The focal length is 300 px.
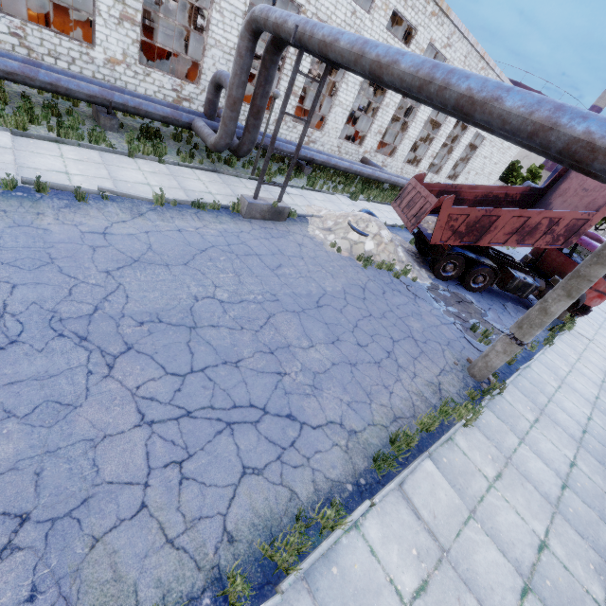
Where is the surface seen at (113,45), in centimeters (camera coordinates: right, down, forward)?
(-812, -1100, 1296)

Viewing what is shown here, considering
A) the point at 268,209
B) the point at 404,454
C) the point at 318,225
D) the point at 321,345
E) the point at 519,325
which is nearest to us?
the point at 404,454

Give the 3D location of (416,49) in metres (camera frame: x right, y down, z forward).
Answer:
(7.91, -17.71, 21.19)

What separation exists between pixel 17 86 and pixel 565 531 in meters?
20.2

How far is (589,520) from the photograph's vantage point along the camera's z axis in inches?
232

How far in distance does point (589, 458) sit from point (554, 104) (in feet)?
26.7

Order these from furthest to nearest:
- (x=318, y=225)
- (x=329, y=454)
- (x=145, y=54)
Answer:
(x=145, y=54) > (x=318, y=225) > (x=329, y=454)

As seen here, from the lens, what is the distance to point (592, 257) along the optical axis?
19.4 ft

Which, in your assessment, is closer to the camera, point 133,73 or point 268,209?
point 268,209

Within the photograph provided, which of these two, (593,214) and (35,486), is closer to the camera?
(35,486)

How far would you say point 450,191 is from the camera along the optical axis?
1347 cm

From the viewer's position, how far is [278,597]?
3.17 m

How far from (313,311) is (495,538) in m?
5.27

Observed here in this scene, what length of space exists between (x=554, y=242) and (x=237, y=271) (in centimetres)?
1223

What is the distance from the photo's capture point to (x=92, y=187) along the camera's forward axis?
793cm

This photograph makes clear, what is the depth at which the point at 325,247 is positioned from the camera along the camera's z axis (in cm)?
1075

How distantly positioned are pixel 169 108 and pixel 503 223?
1361 centimetres

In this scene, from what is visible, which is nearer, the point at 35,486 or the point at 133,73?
the point at 35,486

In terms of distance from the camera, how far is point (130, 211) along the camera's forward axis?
7.78 metres

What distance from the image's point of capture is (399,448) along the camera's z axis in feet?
17.2

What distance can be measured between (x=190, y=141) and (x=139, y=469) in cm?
1394

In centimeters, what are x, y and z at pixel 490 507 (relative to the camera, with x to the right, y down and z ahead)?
(323, 353, 521)

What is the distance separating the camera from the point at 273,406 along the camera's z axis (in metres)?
5.05
